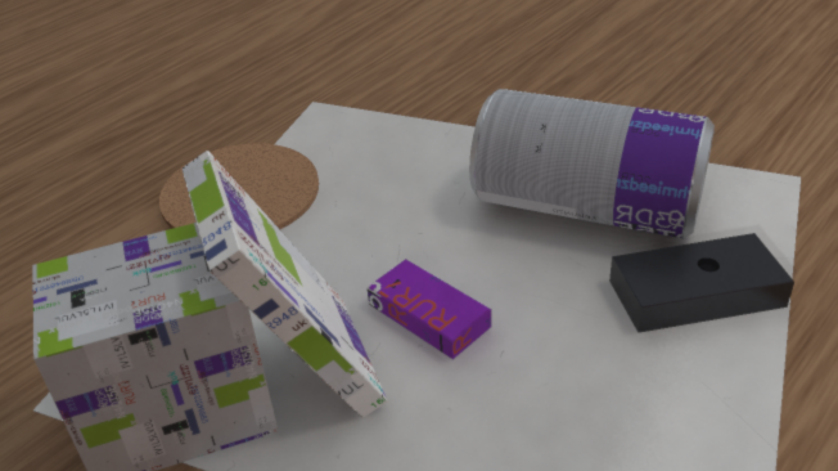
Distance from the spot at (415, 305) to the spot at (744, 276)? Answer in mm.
roughly 162 mm

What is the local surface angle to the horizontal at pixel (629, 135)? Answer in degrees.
roughly 26°

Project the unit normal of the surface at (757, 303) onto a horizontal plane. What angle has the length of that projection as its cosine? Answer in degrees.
roughly 0°

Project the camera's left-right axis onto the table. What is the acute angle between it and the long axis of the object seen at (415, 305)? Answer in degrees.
roughly 43°

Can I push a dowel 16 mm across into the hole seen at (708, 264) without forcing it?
no

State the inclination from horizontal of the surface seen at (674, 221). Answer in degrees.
roughly 77°

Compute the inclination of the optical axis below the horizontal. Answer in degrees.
roughly 39°

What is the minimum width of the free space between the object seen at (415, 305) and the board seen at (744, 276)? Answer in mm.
roughly 69 mm

